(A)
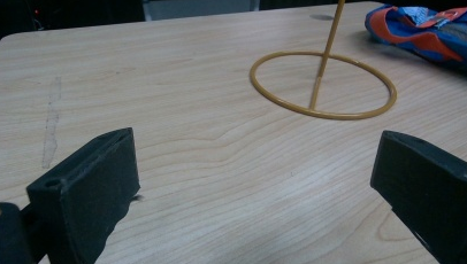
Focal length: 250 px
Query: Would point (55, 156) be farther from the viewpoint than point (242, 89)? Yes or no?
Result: No
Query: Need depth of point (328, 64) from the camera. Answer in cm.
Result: Roughly 32.6 centimeters
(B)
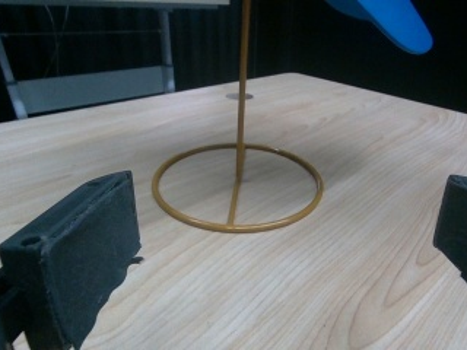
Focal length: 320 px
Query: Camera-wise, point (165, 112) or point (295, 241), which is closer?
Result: Point (295, 241)
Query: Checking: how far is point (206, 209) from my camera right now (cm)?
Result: Roughly 26.7 centimeters
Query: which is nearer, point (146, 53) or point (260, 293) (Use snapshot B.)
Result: Point (260, 293)
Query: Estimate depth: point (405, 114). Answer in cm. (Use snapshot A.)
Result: Roughly 24.1 centimeters
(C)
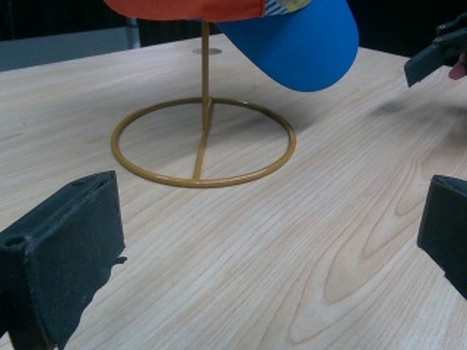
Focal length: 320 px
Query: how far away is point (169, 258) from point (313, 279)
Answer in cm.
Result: Roughly 7.6 centimeters
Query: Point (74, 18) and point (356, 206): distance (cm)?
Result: Roughly 202.5 centimeters
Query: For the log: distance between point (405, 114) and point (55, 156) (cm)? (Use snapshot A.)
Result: Roughly 30.6 centimeters
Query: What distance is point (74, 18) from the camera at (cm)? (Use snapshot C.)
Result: Roughly 175.6 centimeters
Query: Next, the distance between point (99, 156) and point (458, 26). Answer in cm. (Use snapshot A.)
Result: Roughly 44.8 centimeters
